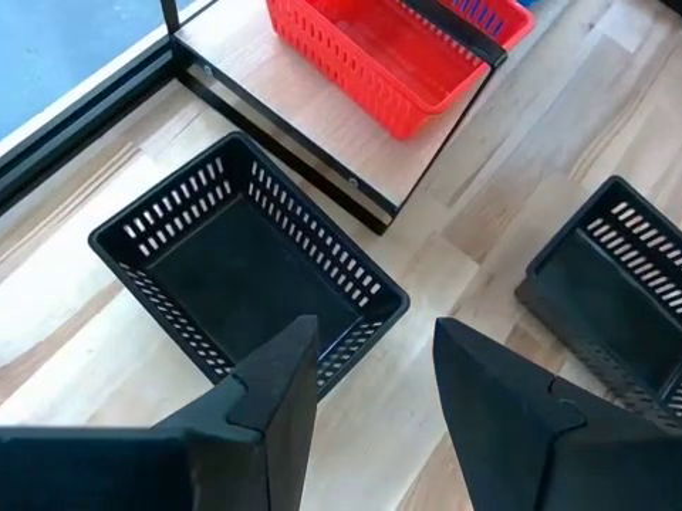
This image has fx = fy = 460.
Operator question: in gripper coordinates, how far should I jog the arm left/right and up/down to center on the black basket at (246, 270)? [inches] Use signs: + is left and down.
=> [3.1, 2.4]
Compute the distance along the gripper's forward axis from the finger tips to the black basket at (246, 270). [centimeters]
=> 20.2
